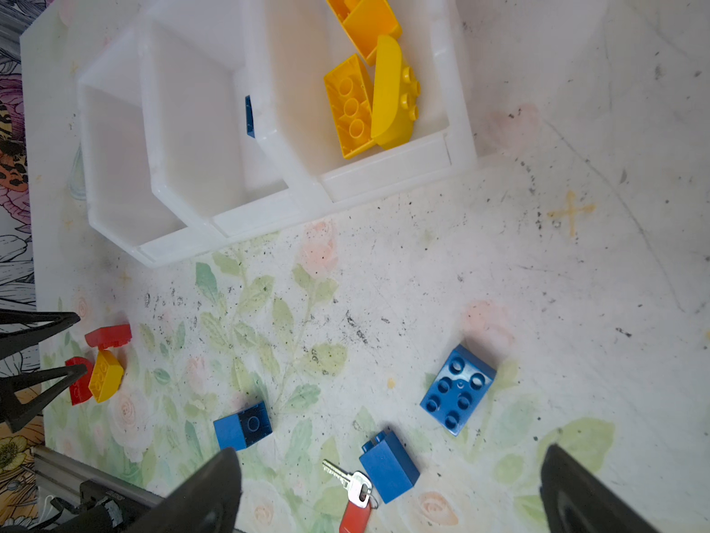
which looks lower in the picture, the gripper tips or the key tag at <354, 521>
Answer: the key tag at <354, 521>
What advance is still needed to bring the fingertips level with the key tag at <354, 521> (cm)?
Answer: about 8.9 cm
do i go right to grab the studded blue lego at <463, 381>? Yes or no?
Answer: yes
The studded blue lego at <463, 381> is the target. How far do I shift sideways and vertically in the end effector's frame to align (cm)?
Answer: right: 4.8 cm / down: 5.8 cm
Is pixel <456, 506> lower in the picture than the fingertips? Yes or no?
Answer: yes
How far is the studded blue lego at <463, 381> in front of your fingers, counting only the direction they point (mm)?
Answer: about 95 mm
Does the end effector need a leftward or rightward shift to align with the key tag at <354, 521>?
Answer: left
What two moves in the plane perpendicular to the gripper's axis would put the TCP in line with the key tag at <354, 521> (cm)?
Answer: left: 3.3 cm / down: 20.3 cm
